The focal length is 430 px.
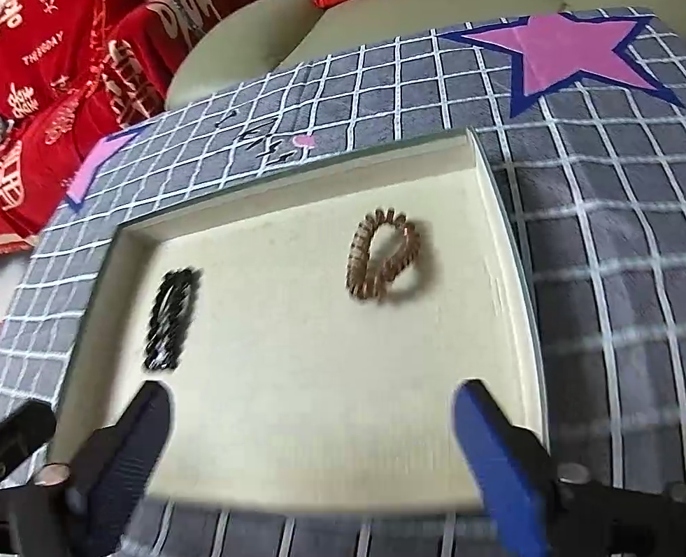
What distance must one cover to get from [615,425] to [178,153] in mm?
445

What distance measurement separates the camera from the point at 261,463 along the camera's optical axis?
20.9 centimetres

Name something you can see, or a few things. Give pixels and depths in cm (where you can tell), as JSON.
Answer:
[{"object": "shallow cream tray", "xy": [323, 469], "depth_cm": 19.7}, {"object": "black beaded hair clip", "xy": [170, 319], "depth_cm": 27.8}, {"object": "bronze spiral hair tie", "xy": [384, 254]}]

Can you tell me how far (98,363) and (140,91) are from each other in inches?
32.15

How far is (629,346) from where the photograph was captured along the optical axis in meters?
0.176

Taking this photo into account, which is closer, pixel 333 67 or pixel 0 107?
pixel 333 67

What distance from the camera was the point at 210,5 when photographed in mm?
976

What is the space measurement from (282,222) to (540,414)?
0.213 m

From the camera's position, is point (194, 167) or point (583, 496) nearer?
point (583, 496)

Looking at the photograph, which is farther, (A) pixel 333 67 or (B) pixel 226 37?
(B) pixel 226 37

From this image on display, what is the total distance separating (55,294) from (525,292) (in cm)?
42.0

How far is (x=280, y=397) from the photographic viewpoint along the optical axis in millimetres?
227

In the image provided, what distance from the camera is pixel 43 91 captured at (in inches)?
54.49

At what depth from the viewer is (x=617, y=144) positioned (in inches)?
9.61

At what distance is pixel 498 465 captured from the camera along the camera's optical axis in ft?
0.278

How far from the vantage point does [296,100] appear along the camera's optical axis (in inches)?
15.46

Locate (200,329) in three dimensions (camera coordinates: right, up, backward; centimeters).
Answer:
(-9.4, -3.4, -27.1)

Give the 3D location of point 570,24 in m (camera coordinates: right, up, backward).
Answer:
(0.233, 0.251, -0.332)
